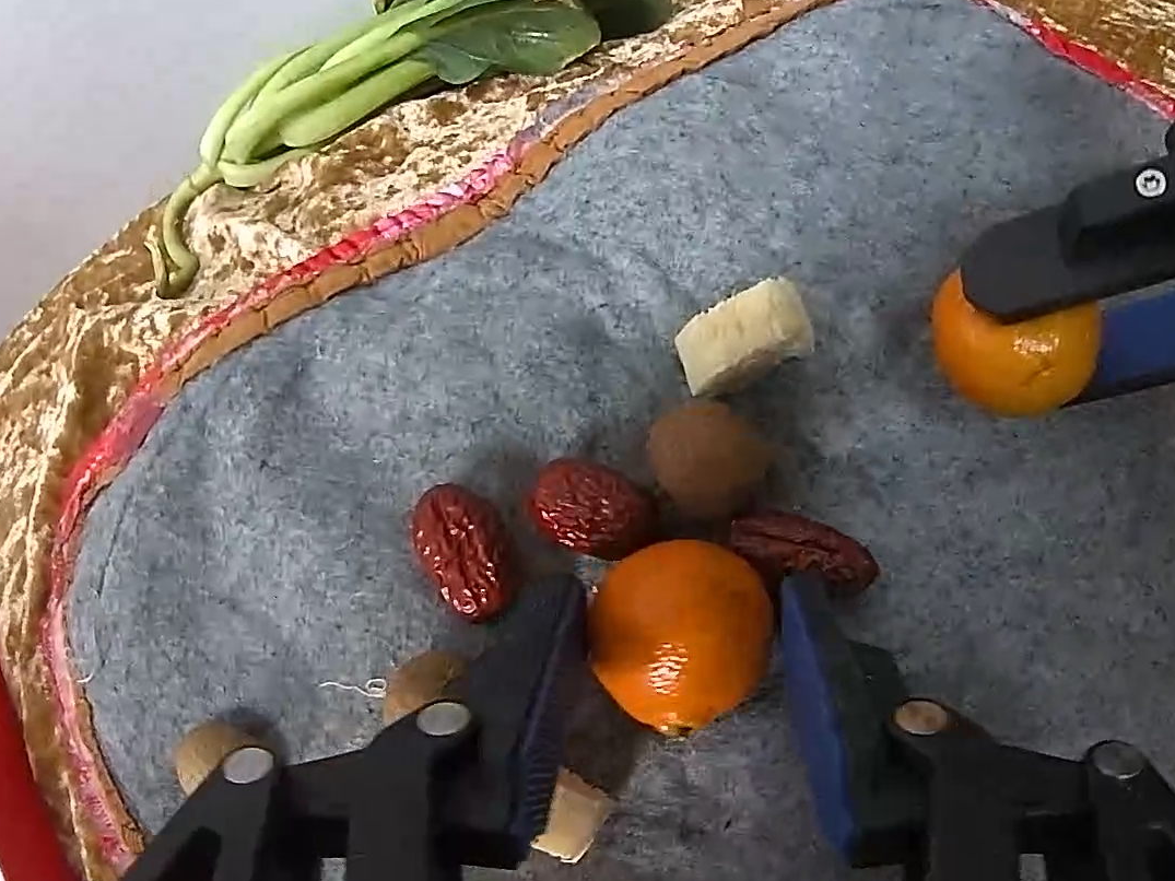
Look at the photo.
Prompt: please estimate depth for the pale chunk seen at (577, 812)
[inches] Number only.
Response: 4.2

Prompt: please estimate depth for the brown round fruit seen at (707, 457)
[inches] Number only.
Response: 5.3

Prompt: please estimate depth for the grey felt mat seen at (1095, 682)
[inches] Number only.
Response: 4.2

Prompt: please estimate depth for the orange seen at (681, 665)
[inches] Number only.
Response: 4.1

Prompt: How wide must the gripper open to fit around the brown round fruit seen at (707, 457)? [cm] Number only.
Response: 2.5

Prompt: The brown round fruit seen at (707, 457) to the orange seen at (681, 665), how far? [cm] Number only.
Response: 4.5

